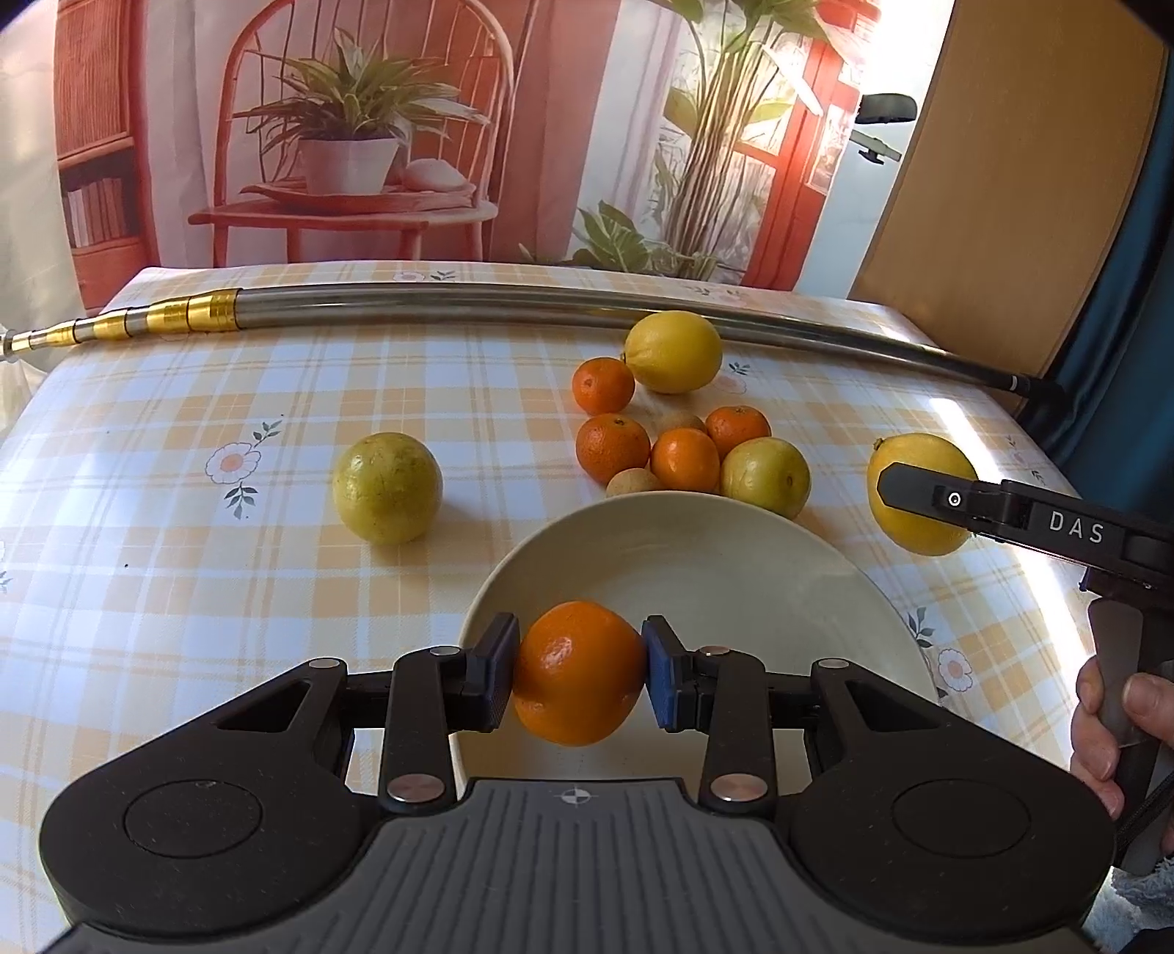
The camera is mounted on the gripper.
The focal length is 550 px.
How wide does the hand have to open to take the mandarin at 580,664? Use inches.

1.2in

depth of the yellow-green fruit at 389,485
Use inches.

8.1in

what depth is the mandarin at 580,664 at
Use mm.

124mm

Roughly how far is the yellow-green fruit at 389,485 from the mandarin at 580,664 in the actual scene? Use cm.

11.8cm

